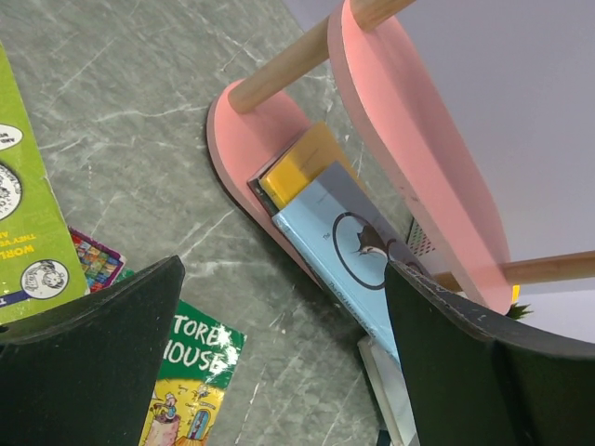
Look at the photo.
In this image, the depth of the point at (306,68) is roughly 34.3 cm.
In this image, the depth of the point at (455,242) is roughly 35.1 cm.
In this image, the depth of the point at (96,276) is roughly 26.0 cm.
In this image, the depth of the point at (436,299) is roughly 10.0 cm.
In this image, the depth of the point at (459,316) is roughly 8.8 cm.
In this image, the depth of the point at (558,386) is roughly 5.2 cm.
